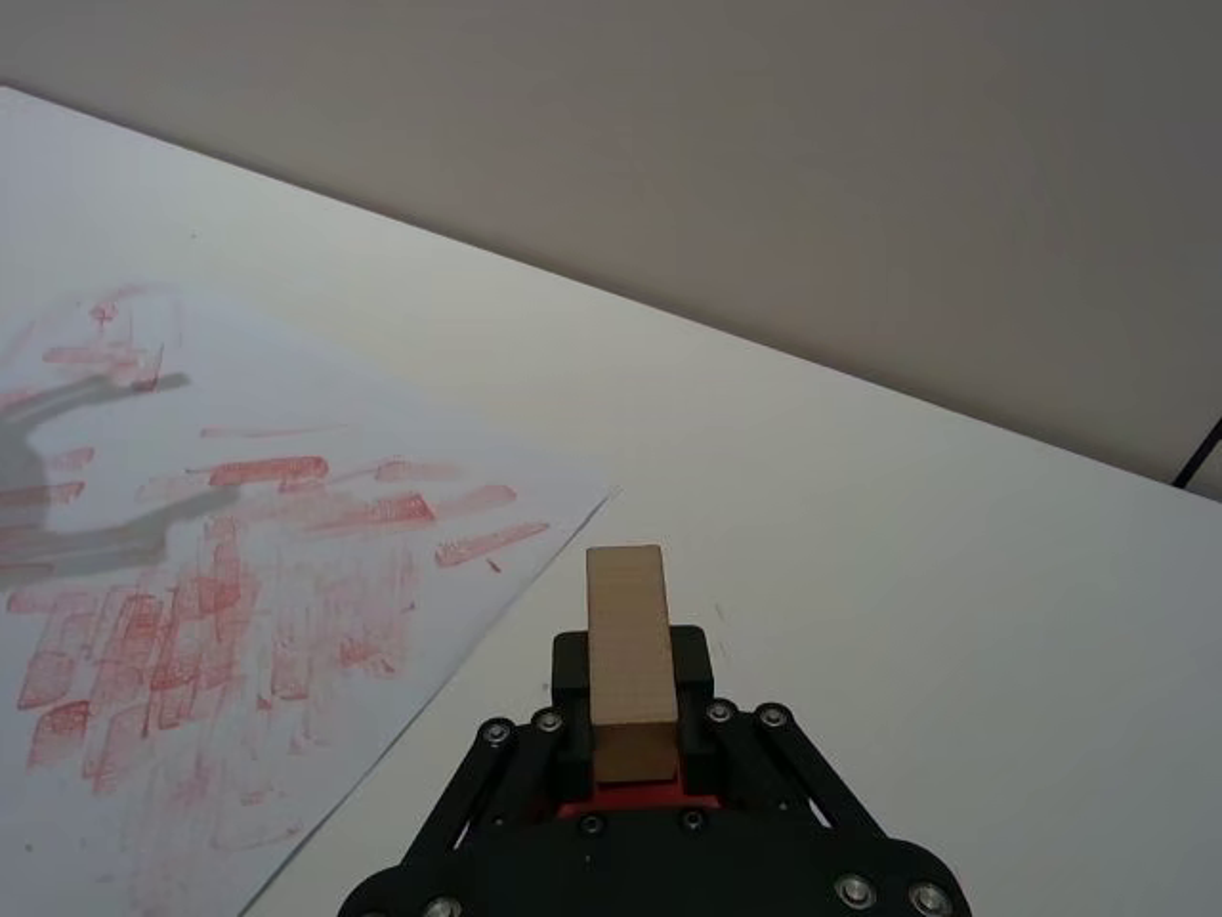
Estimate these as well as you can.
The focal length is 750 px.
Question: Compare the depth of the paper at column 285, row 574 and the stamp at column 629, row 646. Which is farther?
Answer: paper

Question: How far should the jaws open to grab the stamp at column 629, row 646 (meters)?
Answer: 0.02

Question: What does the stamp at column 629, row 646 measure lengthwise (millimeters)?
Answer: 48

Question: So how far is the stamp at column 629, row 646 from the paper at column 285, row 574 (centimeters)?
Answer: 14

